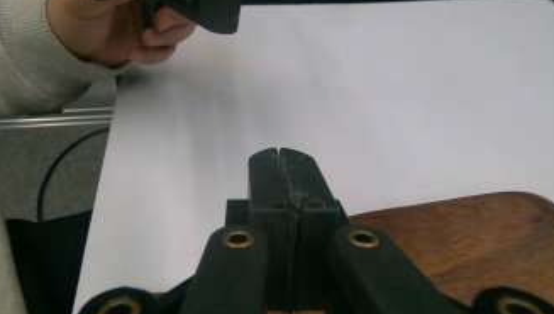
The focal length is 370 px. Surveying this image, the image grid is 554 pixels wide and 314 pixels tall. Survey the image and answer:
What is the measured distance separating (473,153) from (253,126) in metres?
0.165

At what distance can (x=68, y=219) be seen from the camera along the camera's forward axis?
0.343m

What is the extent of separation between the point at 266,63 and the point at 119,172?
17.0 centimetres

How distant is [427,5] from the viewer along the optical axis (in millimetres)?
444

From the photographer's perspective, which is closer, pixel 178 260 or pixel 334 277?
pixel 334 277

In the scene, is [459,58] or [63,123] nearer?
[459,58]

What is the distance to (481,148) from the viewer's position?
28.8 cm

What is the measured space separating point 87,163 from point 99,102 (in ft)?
0.886

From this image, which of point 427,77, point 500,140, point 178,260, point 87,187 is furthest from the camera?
point 87,187

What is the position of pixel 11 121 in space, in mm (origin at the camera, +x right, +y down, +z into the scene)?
(-924, -124, 1201)

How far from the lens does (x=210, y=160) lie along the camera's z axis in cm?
26.0

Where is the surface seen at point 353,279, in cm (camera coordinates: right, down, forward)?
(1.3, 2.1, 6.3)

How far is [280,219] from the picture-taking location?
0.079 metres

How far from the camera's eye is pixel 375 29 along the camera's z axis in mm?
399

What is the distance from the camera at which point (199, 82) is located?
31.9 cm

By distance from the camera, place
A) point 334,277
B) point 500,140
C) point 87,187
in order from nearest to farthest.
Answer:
point 334,277, point 500,140, point 87,187

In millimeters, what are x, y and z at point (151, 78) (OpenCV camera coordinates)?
(-111, -69, 318)

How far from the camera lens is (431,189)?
257mm

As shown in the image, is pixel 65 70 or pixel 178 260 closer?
pixel 178 260

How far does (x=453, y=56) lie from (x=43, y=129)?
126.7 centimetres

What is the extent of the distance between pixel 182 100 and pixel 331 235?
247 millimetres

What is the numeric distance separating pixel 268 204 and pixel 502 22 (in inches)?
17.91

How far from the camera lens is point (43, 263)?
27.9 cm
